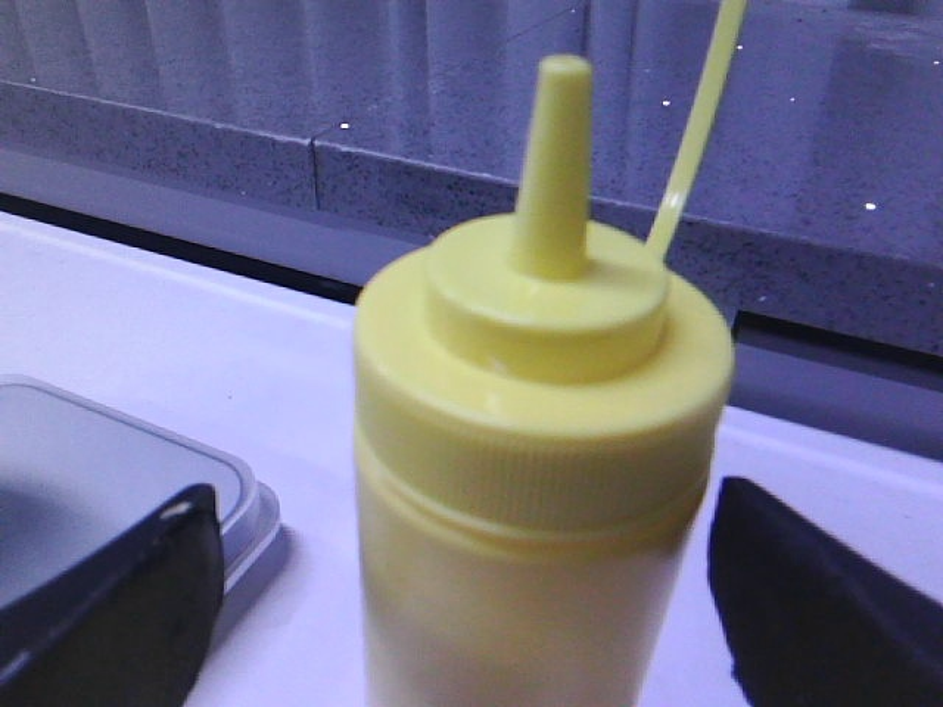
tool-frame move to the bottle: right by 0.008 m / up by 0.033 m / back by 0.010 m
